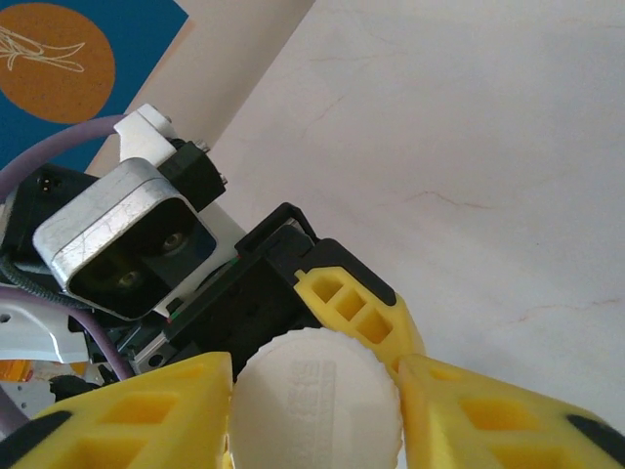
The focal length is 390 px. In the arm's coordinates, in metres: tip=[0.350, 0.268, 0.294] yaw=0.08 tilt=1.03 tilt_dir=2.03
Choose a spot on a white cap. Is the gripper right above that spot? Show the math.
White cap: pixel (315, 405)
Where the gripper would land: (316, 371)
Gap right in the image ≈ 0.002 m
Gap up in the image ≈ -0.007 m
Image right, in the arm's axes = (cos(yaw), sin(yaw)) = (cos(0.08), sin(0.08)) = (0.997, 0.080)
Image up, in the arm's axes = (-sin(yaw), cos(yaw)) = (-0.080, 0.997)
Move = gap right × image right + gap up × image up = 0.002 × (0.997, 0.080) + (-0.007) × (-0.080, 0.997) = (0.003, -0.007) m
Target = tip + move = (0.350, 0.268) + (0.003, -0.007) = (0.353, 0.261) m
Length of the move = √(0.003² + (-0.007)²) = 0.008 m
Lined up (within 0.02 m)? 0.008 < 0.02, so yes
